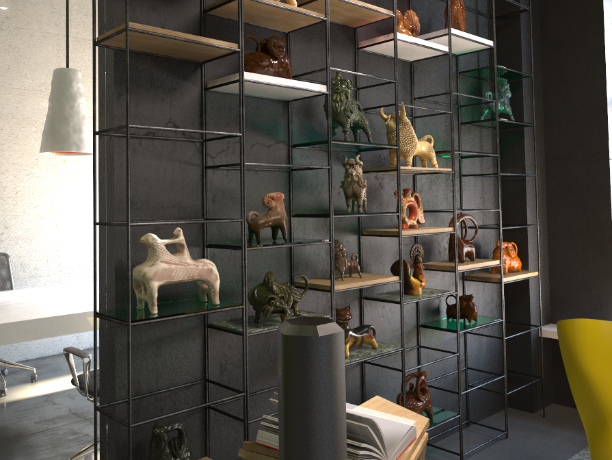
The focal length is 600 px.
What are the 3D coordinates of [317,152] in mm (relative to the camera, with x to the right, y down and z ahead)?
(59, -393, 3036)

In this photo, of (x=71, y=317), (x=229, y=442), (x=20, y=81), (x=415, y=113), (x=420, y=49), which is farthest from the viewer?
(x=415, y=113)

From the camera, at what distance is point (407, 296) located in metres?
3.28

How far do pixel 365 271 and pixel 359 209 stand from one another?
1.66ft

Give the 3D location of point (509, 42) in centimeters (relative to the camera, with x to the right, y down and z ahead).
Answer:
(143, -132, 420)

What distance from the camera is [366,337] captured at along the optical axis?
3007mm

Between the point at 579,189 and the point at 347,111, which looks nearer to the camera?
the point at 347,111

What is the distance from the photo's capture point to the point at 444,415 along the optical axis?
344 centimetres

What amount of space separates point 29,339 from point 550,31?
12.8 feet

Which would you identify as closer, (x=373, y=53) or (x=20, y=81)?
(x=20, y=81)

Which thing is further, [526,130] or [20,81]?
[526,130]

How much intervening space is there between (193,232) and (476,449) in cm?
215

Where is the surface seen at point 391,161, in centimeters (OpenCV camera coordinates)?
(47, -37, 328)

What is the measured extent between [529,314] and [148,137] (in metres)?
2.98

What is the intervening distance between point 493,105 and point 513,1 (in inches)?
27.7

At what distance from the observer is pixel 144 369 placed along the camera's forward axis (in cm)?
240

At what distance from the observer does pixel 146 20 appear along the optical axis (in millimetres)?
2354

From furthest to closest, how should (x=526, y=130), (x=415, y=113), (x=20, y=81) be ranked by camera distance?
(x=526, y=130) → (x=415, y=113) → (x=20, y=81)

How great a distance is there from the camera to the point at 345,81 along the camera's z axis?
112 inches

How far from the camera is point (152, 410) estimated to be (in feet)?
7.98

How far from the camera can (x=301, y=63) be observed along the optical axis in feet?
9.66

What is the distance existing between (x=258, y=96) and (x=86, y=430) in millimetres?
1550

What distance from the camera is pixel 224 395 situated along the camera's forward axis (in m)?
2.67
